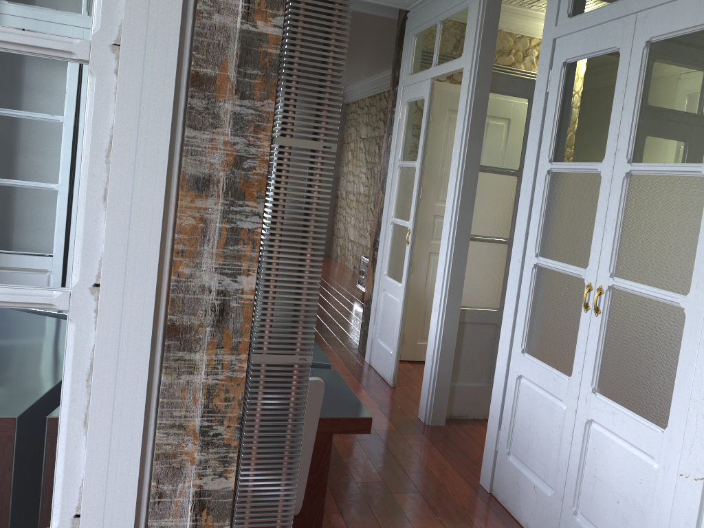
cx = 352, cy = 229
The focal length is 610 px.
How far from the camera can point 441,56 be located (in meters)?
4.05

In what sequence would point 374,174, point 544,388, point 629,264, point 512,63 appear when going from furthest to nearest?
point 374,174 > point 512,63 > point 544,388 > point 629,264

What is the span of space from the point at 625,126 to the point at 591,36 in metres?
0.48

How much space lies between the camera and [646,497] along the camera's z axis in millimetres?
2055

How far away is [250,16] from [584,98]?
1908mm

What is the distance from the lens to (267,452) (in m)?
1.14

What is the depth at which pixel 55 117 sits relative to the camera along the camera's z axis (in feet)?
3.41

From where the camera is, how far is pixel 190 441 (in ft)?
3.69

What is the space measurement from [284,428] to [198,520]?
0.78 ft

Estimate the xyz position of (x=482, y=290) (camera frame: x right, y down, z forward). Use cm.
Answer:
(83, 38, 385)

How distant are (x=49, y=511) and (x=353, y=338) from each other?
14.8 ft

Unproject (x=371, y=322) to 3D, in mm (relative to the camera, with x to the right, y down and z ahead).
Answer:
(156, 738, 4844)

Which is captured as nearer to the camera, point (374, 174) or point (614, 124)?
point (614, 124)

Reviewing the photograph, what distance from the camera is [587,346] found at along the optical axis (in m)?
2.39

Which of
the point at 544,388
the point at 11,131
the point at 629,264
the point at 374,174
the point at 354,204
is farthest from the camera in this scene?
the point at 354,204

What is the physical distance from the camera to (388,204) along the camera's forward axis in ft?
15.5

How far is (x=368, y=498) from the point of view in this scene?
278 cm

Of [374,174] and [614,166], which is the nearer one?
[614,166]

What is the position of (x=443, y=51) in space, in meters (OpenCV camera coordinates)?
(0.60, -1.19, 4.04)

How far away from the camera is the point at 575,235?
2549 millimetres

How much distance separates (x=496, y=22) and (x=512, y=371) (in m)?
2.00

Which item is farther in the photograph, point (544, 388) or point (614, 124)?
point (544, 388)

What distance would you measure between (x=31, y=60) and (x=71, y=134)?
5.3 inches
